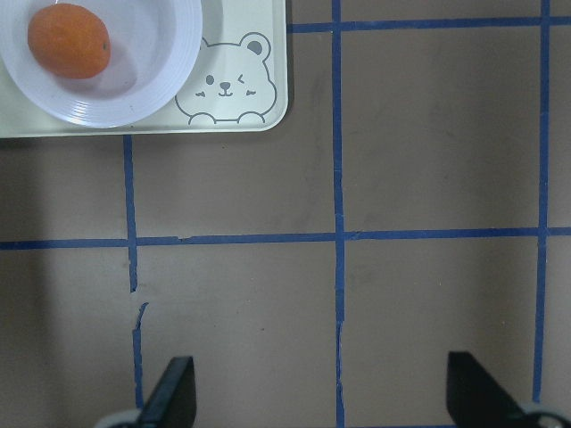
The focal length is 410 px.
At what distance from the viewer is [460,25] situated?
1.523 feet

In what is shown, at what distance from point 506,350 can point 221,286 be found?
34.9 cm

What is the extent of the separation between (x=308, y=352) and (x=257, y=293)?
0.09 m

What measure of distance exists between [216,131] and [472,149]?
294mm

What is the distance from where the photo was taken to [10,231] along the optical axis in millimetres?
478

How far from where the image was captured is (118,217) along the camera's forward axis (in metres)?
0.48

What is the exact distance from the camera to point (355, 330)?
1.613ft

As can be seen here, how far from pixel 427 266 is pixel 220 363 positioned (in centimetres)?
27.1

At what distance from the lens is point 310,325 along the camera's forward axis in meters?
0.49

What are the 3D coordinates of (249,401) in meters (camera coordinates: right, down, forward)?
(-0.050, 0.230, 0.497)

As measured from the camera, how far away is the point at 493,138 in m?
0.47

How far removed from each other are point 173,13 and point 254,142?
6.65 inches

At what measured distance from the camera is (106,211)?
0.47 metres

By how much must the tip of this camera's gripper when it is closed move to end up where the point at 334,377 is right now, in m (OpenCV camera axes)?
(0.041, 0.140, 0.337)

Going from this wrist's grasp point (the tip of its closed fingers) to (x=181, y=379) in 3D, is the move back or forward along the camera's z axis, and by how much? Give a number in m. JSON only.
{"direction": "back", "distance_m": 0.031}

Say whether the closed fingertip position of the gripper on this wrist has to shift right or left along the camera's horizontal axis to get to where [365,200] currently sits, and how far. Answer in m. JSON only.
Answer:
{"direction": "right", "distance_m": 0.076}

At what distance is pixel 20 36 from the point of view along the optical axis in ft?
1.51

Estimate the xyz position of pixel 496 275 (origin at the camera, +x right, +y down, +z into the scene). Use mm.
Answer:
(243, 77, 486)

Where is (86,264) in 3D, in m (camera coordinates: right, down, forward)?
(-0.237, 0.062, 0.479)

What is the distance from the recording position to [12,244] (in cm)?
47.9

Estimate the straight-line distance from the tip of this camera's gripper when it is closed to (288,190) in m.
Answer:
0.33

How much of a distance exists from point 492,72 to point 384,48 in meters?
0.13
